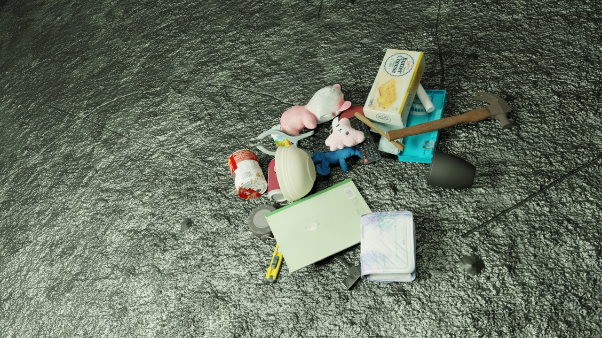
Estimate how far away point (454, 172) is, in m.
1.016
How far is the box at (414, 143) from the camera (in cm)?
117.5
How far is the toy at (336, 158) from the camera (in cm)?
117.5
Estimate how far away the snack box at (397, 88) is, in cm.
115.8
